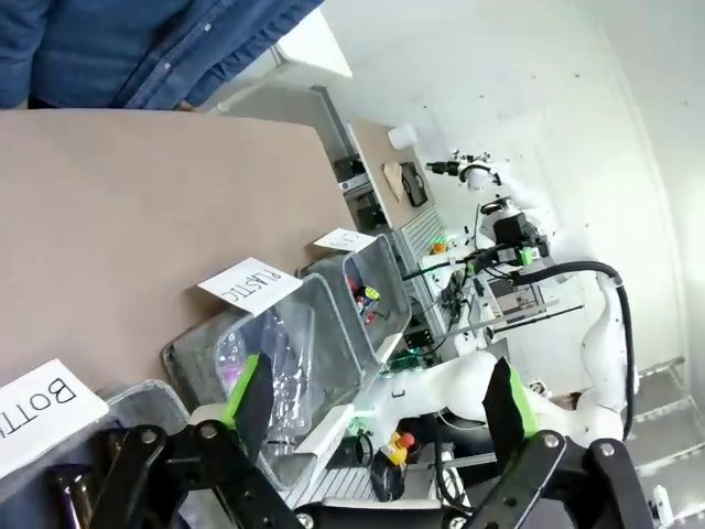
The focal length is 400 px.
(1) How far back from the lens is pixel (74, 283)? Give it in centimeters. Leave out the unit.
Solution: 34.2
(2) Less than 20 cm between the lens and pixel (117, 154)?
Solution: no
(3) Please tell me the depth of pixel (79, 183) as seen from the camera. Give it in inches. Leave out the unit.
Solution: 14.6
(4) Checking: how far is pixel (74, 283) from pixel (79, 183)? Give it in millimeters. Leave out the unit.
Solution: 123
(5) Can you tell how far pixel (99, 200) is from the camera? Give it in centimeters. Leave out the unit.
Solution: 39.4
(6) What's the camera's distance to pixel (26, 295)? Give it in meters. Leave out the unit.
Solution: 0.291
